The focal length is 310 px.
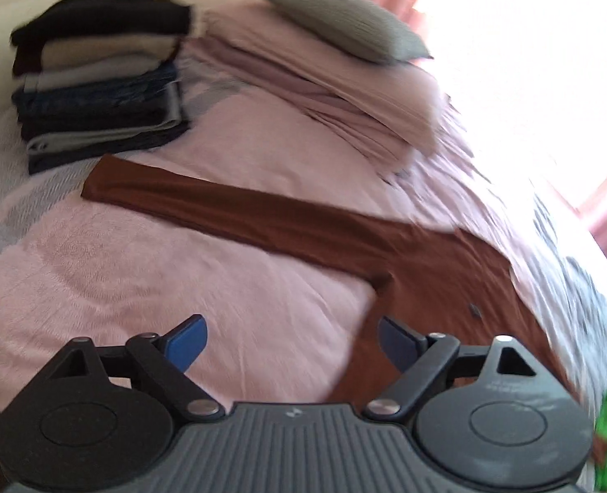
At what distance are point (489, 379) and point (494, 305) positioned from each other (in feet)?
1.775

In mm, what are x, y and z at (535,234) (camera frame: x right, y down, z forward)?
(719, -35, 752)

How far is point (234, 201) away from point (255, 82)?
0.364 m

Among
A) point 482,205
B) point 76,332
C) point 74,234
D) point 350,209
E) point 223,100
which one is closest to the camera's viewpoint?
point 76,332

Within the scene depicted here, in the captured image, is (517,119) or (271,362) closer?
(271,362)

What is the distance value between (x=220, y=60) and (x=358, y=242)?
0.548 metres

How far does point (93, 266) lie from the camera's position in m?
0.306

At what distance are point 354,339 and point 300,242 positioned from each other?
15.7 centimetres

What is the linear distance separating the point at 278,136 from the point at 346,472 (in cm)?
57.7

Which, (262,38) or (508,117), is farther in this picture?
(508,117)

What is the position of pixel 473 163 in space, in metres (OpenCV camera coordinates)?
(0.527, -0.256, 0.823)

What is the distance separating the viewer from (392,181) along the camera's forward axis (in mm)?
612

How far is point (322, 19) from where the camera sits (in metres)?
0.539

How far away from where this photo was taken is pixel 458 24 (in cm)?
109.7

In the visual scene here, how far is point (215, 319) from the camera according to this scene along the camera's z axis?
0.326 metres

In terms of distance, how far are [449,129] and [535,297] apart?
60.9 cm

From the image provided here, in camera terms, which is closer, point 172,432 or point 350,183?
point 172,432

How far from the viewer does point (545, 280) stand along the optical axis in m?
0.623

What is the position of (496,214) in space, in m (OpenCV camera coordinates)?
(0.521, -0.087, 0.710)

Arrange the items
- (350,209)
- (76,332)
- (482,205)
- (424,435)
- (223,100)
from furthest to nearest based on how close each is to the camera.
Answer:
(482,205) > (223,100) > (350,209) > (76,332) > (424,435)

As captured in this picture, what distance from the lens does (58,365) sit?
0.065 metres

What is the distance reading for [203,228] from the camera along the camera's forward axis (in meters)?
0.401

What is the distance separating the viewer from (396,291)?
1.435ft
